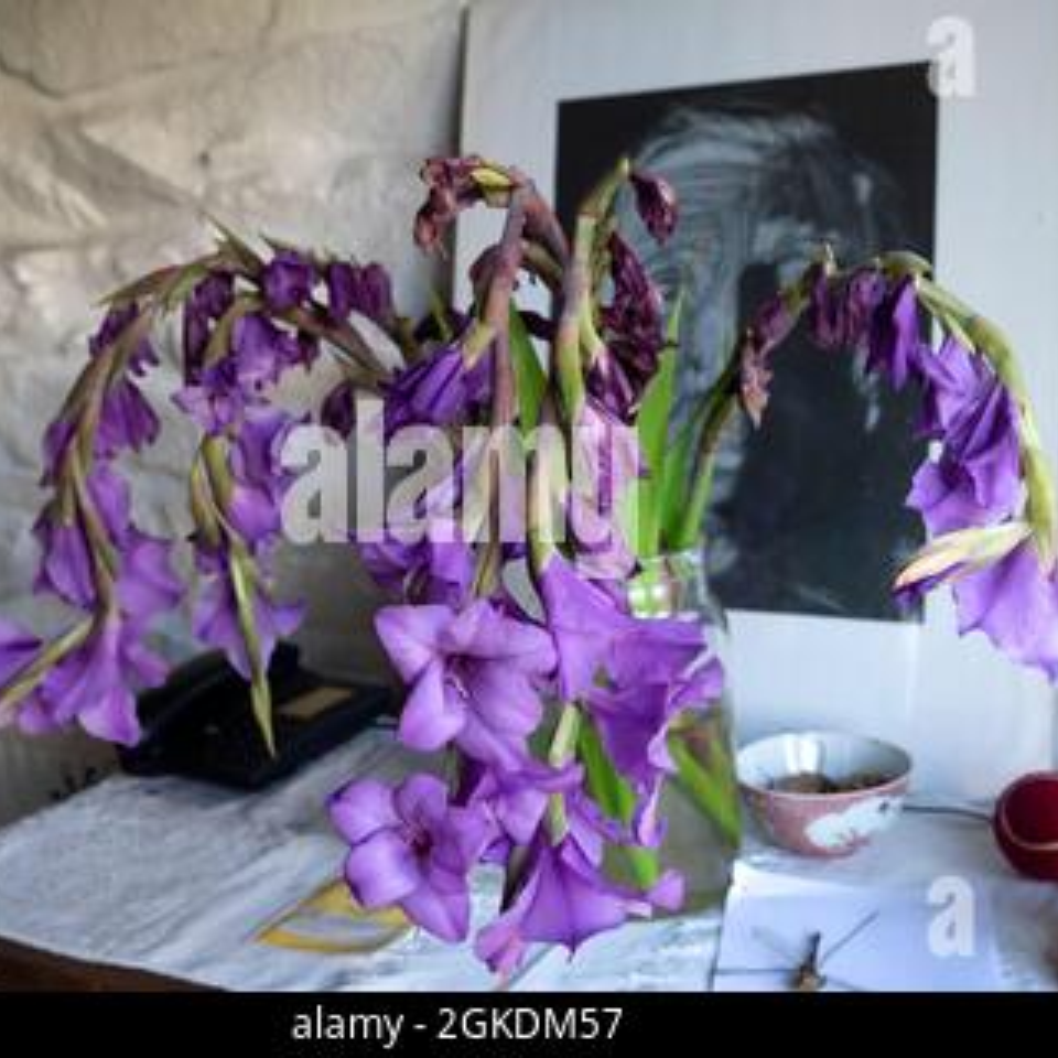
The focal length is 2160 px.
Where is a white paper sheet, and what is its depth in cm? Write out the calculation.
Location: (857, 937)
Endpoints: (725, 930), (993, 940)
Size in pixels = √((993 - 725)² + (940 - 930)²) = 268 px
True size ≈ 17.7 cm
Depth = focal length × true size / size in pixels = 2160 × 17.7 / 268 = 142.7 cm
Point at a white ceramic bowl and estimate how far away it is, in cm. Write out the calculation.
Location: (821, 808)
Endpoints: (738, 781), (907, 791)
Size in pixels = √((907 - 738)² + (791 - 781)²) = 169 px
True size ≈ 11.8 cm
Depth = focal length × true size / size in pixels = 2160 × 11.8 / 169 = 150.8 cm
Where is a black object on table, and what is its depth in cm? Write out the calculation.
Location: (233, 732)
Endpoints: (120, 752), (388, 699)
Size in pixels = √((388 - 120)² + (752 - 699)²) = 273 px
True size ≈ 21.9 cm
Depth = focal length × true size / size in pixels = 2160 × 21.9 / 273 = 173.3 cm
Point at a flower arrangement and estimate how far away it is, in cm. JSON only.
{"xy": [500, 524], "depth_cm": 104.0}
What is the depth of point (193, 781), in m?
1.715
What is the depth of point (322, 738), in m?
1.722
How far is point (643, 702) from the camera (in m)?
1.048
